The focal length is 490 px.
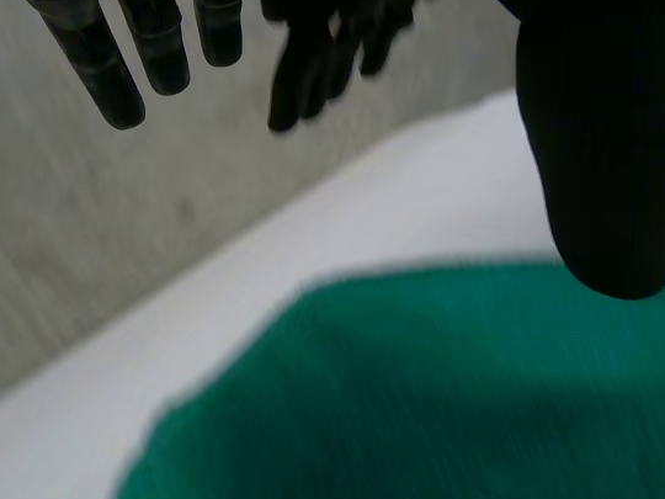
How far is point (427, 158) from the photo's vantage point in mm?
584

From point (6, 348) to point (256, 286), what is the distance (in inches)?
11.64

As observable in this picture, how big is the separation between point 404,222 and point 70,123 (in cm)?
40.4

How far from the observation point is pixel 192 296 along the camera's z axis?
51.6 centimetres

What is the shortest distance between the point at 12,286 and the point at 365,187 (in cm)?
41.3

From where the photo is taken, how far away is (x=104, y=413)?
0.348 metres

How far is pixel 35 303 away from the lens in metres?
0.523

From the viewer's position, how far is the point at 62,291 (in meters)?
0.540

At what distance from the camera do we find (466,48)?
99.9 centimetres

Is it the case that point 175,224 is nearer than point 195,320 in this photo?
No

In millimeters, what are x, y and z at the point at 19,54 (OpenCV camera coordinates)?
(-345, -214, 510)

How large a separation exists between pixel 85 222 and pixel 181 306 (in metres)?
0.170

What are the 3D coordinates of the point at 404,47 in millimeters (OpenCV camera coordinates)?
(133, -373, 884)

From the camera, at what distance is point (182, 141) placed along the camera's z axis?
62.6cm

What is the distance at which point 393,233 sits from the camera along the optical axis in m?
0.411

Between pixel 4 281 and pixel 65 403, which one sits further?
pixel 4 281

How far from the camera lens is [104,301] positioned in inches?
22.34

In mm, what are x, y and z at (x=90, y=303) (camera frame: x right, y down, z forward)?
(-285, 64, 559)

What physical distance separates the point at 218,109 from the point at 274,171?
0.394 feet

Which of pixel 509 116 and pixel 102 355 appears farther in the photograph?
pixel 509 116

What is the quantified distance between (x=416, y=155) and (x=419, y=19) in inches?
16.92
